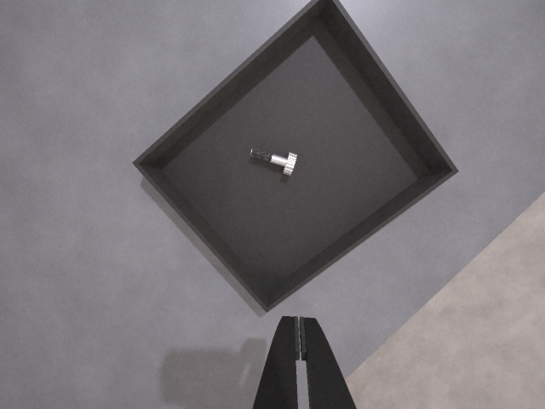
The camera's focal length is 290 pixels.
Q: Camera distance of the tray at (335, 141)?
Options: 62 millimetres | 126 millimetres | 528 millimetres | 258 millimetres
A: 258 millimetres
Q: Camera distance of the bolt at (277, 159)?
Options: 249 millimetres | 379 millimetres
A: 249 millimetres
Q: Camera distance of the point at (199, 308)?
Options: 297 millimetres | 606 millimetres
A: 297 millimetres
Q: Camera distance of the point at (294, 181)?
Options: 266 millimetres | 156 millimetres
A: 266 millimetres
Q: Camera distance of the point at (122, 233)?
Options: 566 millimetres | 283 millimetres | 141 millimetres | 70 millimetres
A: 283 millimetres
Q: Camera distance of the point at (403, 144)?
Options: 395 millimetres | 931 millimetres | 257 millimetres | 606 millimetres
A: 257 millimetres
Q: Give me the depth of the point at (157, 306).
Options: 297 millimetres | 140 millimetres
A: 297 millimetres
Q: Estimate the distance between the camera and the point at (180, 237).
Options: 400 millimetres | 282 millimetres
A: 282 millimetres
